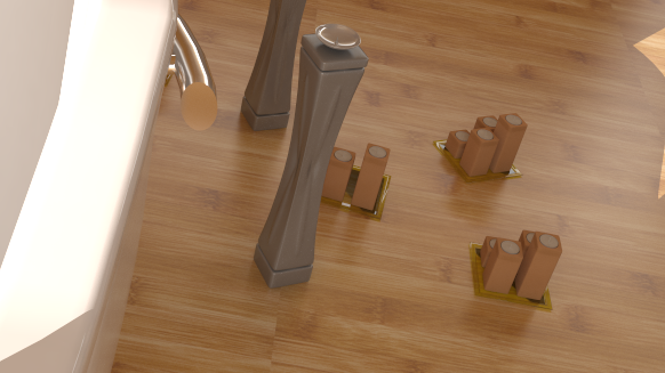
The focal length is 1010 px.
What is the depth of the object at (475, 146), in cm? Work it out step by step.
Edges: (435, 144), (520, 144)
True size ≈ 17.7 cm
Size in the image = 520 − 435 = 85 px
Distance = focal length × true size / size in the image = 1010 × 17.7 / 85 = 210.3 cm
